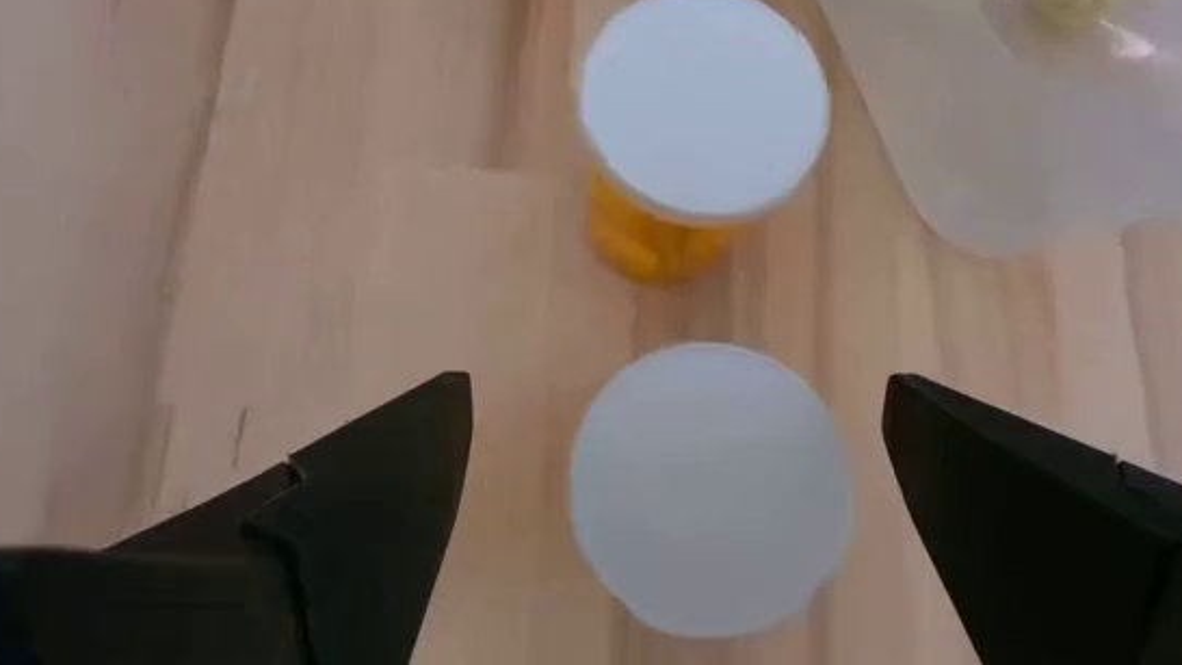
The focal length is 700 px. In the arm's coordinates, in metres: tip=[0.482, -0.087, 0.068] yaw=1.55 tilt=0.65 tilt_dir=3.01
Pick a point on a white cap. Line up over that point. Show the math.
White cap: pixel (708, 481)
Going straight down, the gripper lands at: (686, 399)
Gap right in the picture ≈ 0.003 m
Gap up in the picture ≈ -0.013 m
Picture right, in the arm's axes = (cos(yaw), sin(yaw)) = (cos(1.55), sin(1.55)) = (0.021, 1.000)
Picture up, in the arm's axes = (-sin(yaw), cos(yaw)) = (-1.000, 0.021)
Move = gap right · picture right + gap up · picture up = 0.003 · (0.021, 1.000) + (-0.013) · (-1.000, 0.021) = (0.013, 0.003) m
Goal = tip + move = (0.482, -0.087) + (0.013, 0.003) = (0.495, -0.084) m
Distance to move = √(0.013² + 0.003²) = 0.013 m
Already lined up (within 0.02 m)? 0.013 < 0.02, so yes
